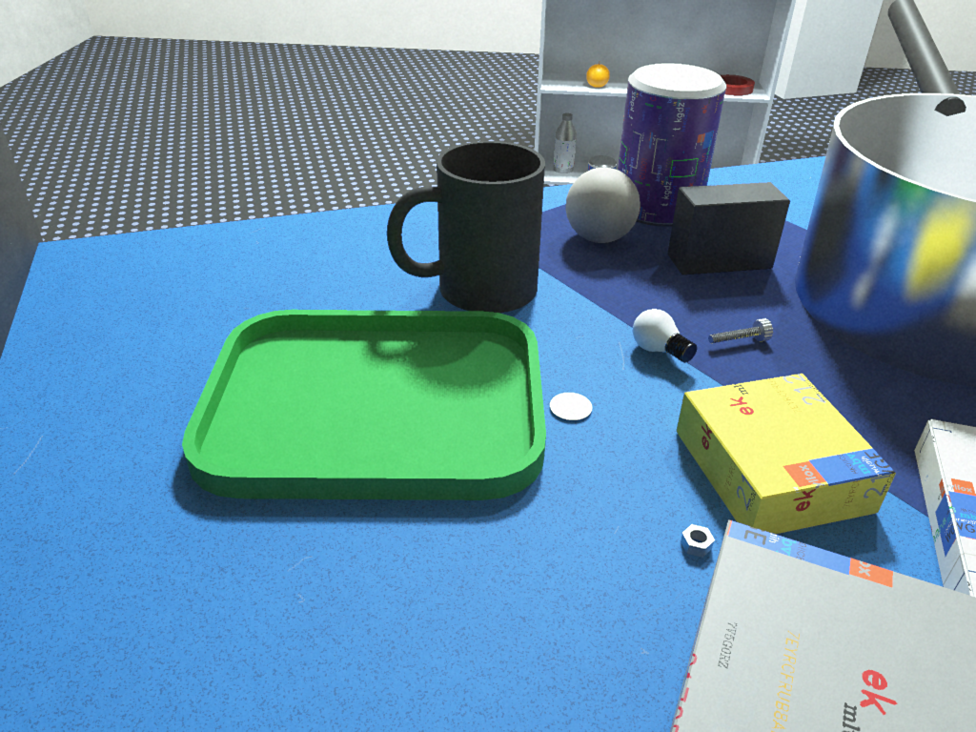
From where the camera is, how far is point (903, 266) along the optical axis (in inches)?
18.36

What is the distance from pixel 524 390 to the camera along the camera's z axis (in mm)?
470

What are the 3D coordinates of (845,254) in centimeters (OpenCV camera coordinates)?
(22.5, -7.0, 49.9)

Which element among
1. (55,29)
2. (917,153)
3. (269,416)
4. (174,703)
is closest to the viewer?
(174,703)

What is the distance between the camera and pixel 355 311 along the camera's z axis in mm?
513

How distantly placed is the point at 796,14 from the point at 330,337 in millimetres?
2945

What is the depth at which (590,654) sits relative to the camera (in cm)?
33.3

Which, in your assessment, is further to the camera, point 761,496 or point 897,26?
point 897,26

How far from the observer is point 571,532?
15.22 inches

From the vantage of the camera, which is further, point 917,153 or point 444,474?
point 917,153

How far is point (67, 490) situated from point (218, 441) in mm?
76

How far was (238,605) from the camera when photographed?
35.0 centimetres

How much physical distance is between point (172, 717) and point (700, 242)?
441 millimetres

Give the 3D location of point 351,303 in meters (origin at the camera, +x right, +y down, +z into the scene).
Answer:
(-0.094, -0.043, 0.548)

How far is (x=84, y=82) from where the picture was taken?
306.5 cm

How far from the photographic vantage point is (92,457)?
42.3 cm

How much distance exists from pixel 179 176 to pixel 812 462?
7.708ft

